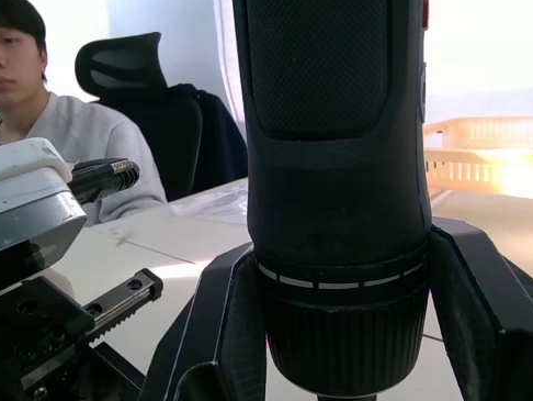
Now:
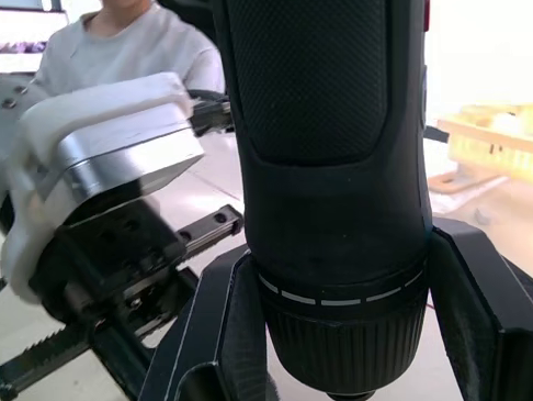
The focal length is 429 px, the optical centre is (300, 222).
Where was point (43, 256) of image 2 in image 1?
out of view
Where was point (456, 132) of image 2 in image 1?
hidden
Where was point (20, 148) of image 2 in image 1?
out of view
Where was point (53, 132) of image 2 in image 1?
out of view
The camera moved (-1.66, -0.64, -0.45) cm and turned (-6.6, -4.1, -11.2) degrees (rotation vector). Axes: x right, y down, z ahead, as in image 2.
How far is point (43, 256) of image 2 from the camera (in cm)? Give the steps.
Same point in image 1: out of view, so can't triangulate
Depth: about 14.0 cm
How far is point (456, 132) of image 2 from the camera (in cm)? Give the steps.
Same point in image 1: hidden, so can't triangulate
Depth: about 48.8 cm
